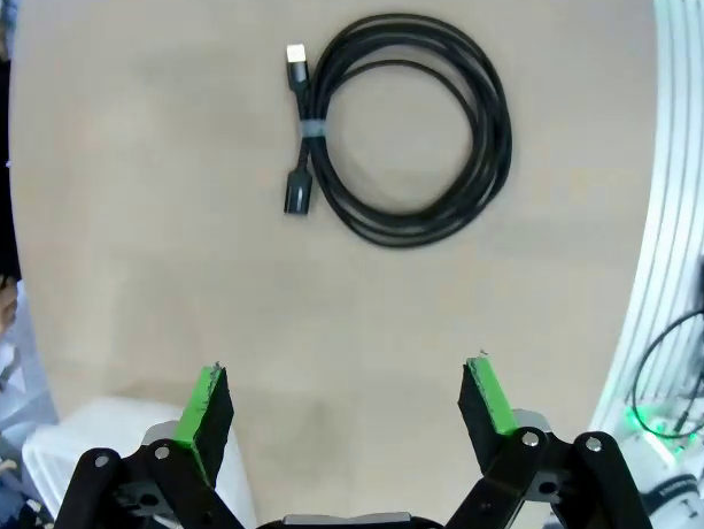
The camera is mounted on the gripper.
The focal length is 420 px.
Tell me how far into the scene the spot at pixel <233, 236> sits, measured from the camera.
31.7 centimeters
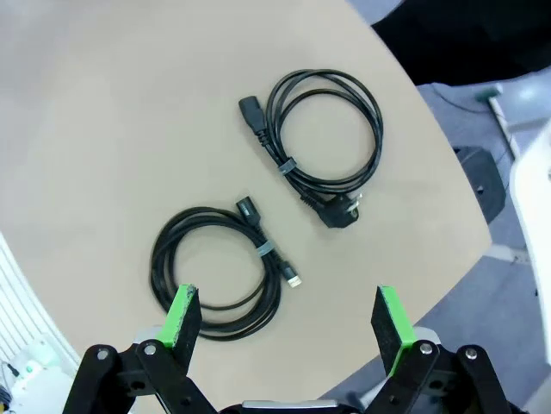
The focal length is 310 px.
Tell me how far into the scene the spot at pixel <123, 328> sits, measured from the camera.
34.6 centimeters
